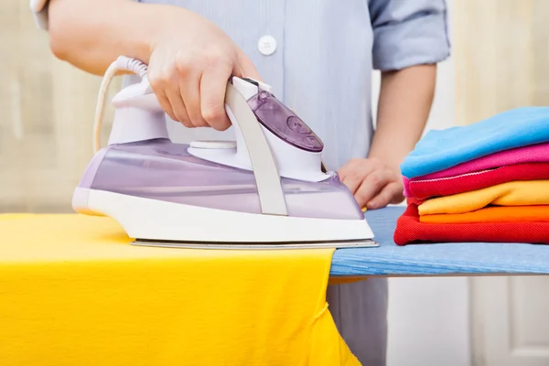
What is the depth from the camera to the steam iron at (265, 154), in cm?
114.7
